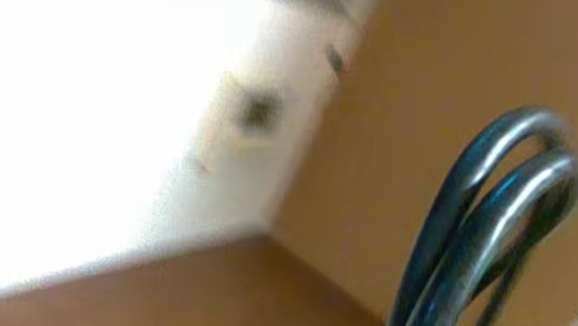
(1) depth of the surface at 104,141
Solution: 65.2 cm
(2) How much distance separates the camera from the surface at 140,206?
Solution: 75.2 cm
(3) depth of the surface at 471,46
Solution: 82.1 cm
(4) camera to the surface at 64,153 distance pls
Solution: 62.2 cm
(5) Check: the surface at 128,295 nearer than 30 cm to camera?
Solution: no
